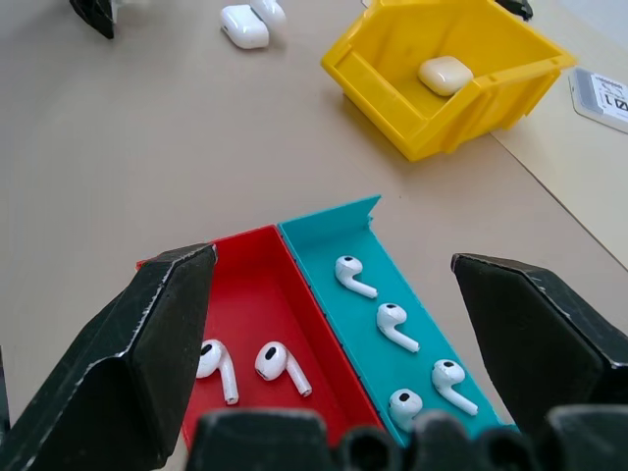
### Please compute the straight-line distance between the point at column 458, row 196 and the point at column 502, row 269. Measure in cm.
23.3 cm

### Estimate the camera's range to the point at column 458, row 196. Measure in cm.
29.7 cm

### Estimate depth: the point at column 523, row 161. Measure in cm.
34.4 cm

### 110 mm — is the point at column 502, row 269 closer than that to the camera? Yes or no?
yes

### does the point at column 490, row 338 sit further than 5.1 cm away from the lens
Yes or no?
yes

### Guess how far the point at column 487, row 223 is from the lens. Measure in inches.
11.3 in

